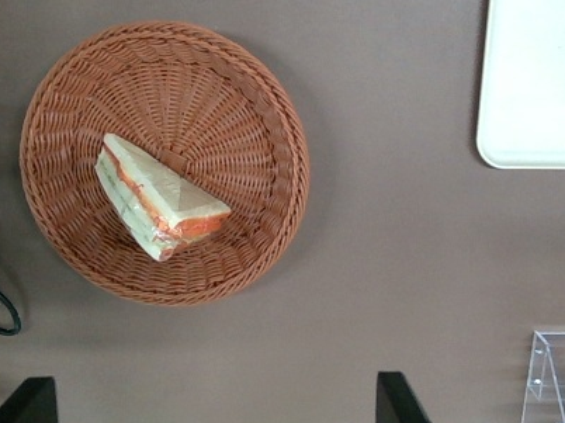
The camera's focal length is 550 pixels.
> If the robot was trying to centre the white-bread sandwich, did its aim overshoot to the right?
Yes
> With a close-up lens at one fixed working distance, which of the white-bread sandwich or the basket at (177,89) would take more scanning to image completely?
The basket
> With a close-up lens at one fixed working distance, which of the white-bread sandwich or the basket at (177,89) would take less scanning to image completely?
The white-bread sandwich
